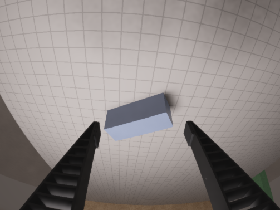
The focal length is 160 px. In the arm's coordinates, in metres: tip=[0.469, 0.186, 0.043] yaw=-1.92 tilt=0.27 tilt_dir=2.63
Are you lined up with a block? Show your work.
Block: pixel (138, 117)
Going straight down, the gripper lands at: (142, 61)
Error right in the image ≈ -0.002 m
Error up in the image ≈ -0.070 m
Image right, in the arm's axes = (cos(yaw), sin(yaw)) = (cos(-1.92), sin(-1.92)) = (-0.342, -0.940)
Image up, in the arm's axes = (-sin(yaw), cos(yaw)) = (0.940, -0.342)
Move = error right × image right + error up × image up = -0.002 × (-0.342, -0.940) + (-0.070) × (0.940, -0.342) = (-0.065, 0.026) m
Goal = tip + move = (0.469, 0.186) + (-0.065, 0.026) = (0.404, 0.212) m
Length of the move = √((-0.065)² + 0.026²) = 0.070 m
Lined up (within 0.02 m)? 0.070 ≥ 0.02, so no
